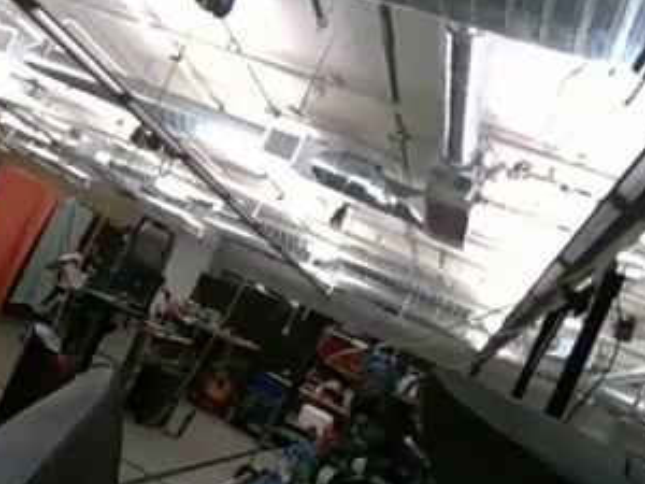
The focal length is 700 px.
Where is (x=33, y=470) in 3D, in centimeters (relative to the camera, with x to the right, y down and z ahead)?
(-3.0, 2.3, 6.7)

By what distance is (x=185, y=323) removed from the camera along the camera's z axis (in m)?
5.861

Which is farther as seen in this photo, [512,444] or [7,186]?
[7,186]

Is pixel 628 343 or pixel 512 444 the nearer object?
pixel 512 444

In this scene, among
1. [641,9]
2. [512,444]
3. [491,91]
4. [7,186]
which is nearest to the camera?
[512,444]

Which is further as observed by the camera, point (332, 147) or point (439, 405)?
point (332, 147)

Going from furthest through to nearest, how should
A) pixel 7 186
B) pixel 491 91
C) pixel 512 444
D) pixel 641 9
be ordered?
pixel 7 186 → pixel 491 91 → pixel 641 9 → pixel 512 444

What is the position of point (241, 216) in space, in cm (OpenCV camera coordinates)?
(-69.6, -21.7, 589.9)

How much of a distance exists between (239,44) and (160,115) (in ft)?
4.411

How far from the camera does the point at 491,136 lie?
428.6 centimetres

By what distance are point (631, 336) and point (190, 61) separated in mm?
3911

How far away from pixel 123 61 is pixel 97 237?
142.5 cm

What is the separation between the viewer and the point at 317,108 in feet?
16.563

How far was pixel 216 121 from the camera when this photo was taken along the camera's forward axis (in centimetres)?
541.6

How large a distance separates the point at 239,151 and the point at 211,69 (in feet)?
2.648

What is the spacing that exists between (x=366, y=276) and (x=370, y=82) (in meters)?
1.996

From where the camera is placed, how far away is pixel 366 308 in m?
5.876

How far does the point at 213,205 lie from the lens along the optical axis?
5.867 m

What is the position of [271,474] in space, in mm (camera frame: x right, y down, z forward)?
(-186, 843, 2490)

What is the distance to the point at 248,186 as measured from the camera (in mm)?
5895

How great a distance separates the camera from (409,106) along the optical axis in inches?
175.12

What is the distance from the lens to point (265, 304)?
589.8 centimetres

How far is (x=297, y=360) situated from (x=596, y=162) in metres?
2.801
